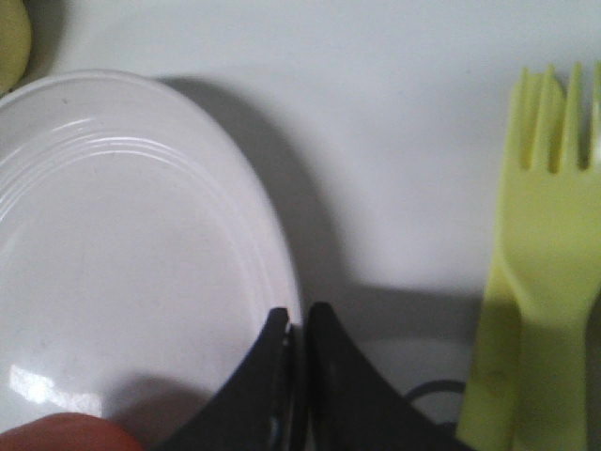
Q1. With respect to the picture, does the lemon at [15, 25] head down or up to reach the plate at [146, 268]?
A: down B: up
A1. A

Q2. Horizontally in the photo, is the path from the lemon at [15, 25] to the plate at [146, 268] to the right or to the left?
A: left B: right
A2. B

Q3. would the gripper's fingertips end up short of the lemon at [15, 25] after going 200 mm forward?
A: No B: Yes
A3. A

